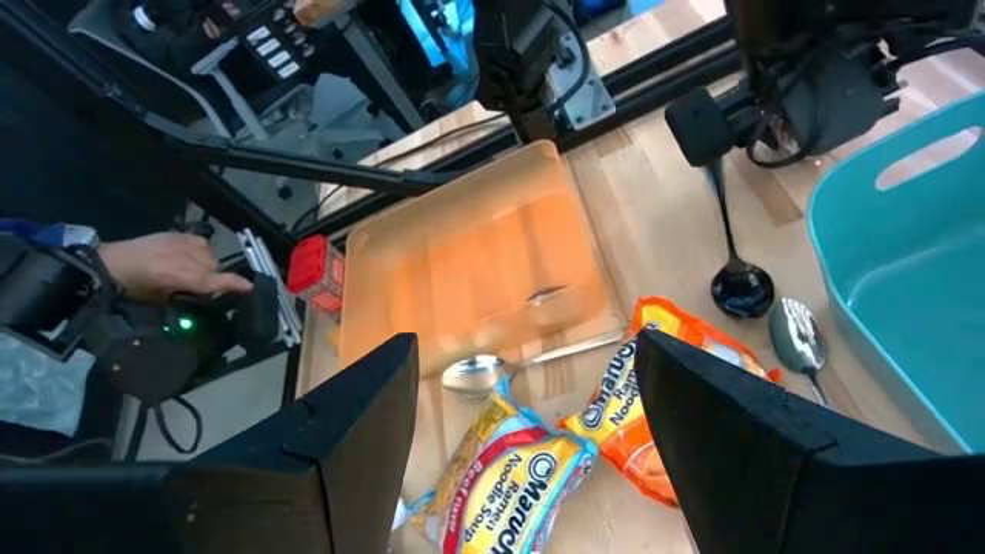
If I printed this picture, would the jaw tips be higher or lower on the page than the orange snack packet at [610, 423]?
higher
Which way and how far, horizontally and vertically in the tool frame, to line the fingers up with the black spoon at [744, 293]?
right: 18.2cm and down: 9.2cm
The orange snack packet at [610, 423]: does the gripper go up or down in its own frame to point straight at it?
down
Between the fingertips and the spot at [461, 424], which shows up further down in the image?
the spot at [461, 424]
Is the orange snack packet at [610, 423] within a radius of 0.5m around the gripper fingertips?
yes
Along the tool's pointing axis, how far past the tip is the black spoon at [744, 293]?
roughly 25.4cm
